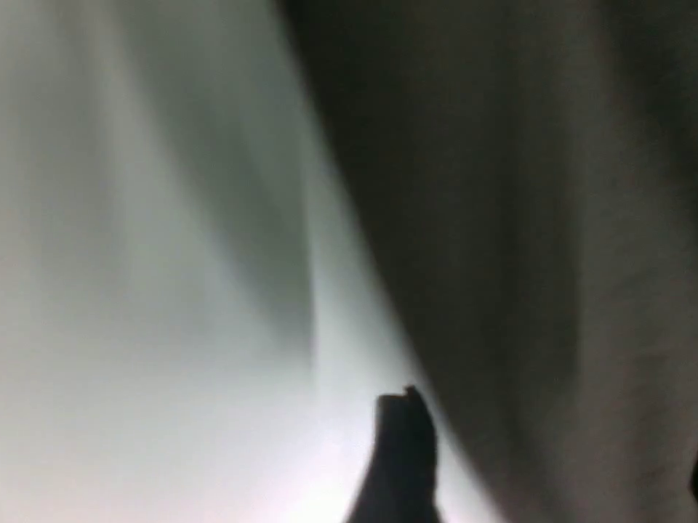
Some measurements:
**Question:** Depth estimate for point (598, 314), please. Use cm. Answer in a sentence.
**Answer:** From the viewpoint of this photo, point (598, 314) is 16.2 cm away.

**Question:** Okay, point (366, 75) versus point (419, 486): which one's closer to the camera? Answer in a sentence.
**Answer:** For point (366, 75) versus point (419, 486), closer to the camera is point (419, 486).

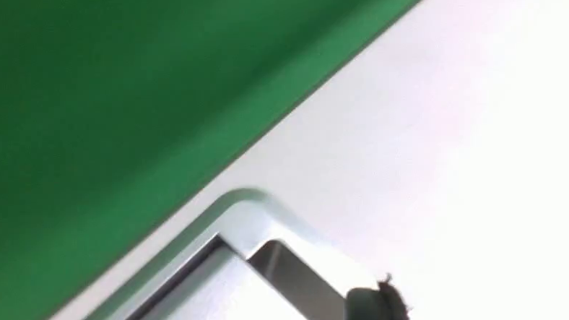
**Question:** Depth estimate for point (129, 169), please. Use cm. Answer in a sentence.
**Answer:** From the viewpoint of this photo, point (129, 169) is 18.8 cm away.

**Question:** Okay, point (198, 189) versus point (119, 15): which one's closer to the camera? Answer in a sentence.
**Answer:** For point (198, 189) versus point (119, 15), closer to the camera is point (119, 15).

